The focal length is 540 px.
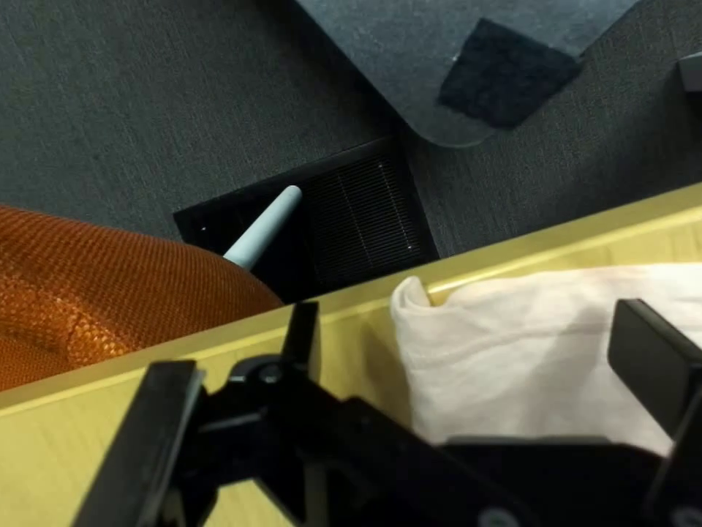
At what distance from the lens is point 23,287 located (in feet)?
0.971

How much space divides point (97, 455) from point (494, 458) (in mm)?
196

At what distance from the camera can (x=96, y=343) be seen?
0.318 m

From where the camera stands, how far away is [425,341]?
17.3cm

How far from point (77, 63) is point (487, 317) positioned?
1.033 meters

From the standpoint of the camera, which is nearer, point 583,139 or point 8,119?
point 583,139

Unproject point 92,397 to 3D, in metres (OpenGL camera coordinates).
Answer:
(-0.104, -0.054, -0.221)

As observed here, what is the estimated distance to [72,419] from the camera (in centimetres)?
22.5

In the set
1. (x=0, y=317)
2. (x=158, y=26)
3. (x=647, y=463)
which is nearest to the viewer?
(x=647, y=463)

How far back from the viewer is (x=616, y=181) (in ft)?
2.661

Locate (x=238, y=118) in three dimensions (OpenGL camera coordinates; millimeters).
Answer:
(-197, 254, -951)

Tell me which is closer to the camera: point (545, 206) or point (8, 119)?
point (545, 206)

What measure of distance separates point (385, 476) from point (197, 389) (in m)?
0.047

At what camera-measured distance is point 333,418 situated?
3.74 inches

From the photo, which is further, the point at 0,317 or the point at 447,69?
the point at 0,317

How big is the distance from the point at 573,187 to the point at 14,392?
0.784 meters

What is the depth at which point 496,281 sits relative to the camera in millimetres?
176

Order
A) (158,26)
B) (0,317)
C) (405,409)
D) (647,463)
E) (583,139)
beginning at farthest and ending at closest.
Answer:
(158,26) → (583,139) → (0,317) → (405,409) → (647,463)

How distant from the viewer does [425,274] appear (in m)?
0.192

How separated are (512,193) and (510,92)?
2.369ft

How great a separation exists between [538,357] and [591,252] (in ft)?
0.125

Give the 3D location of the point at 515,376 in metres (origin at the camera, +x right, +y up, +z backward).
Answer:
(0.054, -0.037, -0.175)

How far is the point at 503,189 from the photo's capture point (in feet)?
2.770
